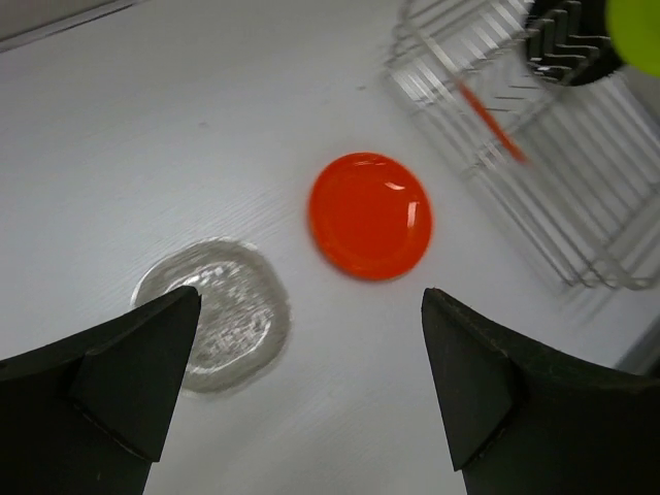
Query: Is the orange plate at [369, 208] small enough across to fit a 200 millimetres opening? Write 1 for yes and 0 for no.
Result: 1
Query: Please report the distance between the lens and the dish rack at [579, 210]. (in mm)
Result: around 558 millimetres
